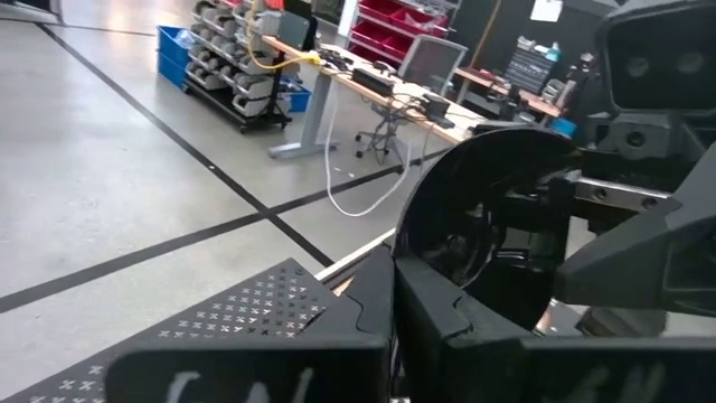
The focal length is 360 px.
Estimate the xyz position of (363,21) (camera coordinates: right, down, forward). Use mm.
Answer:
(28, -2367, 4666)

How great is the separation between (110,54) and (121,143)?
5.969 ft

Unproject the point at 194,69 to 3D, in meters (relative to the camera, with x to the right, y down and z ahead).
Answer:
(-1.428, -1.153, 3.079)

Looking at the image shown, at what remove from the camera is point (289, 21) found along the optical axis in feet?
7.646

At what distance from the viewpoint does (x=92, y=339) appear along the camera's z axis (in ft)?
3.977

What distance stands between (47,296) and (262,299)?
1430 millimetres

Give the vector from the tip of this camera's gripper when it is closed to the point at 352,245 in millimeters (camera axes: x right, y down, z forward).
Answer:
(-56, 218, 1992)

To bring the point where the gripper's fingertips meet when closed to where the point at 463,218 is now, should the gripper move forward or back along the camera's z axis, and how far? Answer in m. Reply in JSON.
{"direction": "forward", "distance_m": 0.024}

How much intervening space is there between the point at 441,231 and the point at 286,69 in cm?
297.2

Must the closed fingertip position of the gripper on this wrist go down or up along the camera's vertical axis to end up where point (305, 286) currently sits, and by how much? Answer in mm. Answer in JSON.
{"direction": "down", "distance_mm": 66}

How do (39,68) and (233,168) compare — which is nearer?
(233,168)

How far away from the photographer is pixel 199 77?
3.052m

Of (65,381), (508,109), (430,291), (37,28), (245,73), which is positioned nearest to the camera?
(430,291)

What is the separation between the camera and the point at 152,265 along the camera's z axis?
5.093 ft

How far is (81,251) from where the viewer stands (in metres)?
1.501

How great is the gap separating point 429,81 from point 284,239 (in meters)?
1.727

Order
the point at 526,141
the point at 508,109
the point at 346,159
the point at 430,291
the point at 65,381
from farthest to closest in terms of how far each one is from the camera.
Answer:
the point at 346,159 → the point at 508,109 → the point at 65,381 → the point at 526,141 → the point at 430,291

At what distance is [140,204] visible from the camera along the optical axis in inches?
73.08

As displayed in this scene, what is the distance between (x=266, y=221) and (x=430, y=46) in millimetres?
1735

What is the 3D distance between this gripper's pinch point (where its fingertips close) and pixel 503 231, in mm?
57

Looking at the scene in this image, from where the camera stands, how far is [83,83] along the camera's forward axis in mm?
2762

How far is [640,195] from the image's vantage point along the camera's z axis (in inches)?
6.00

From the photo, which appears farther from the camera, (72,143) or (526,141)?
(72,143)

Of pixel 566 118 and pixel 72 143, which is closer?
pixel 72 143

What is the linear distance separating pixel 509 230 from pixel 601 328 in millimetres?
467

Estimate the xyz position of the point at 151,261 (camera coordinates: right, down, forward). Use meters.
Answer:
(-0.916, 0.248, 1.574)

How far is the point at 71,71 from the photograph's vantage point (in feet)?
9.462
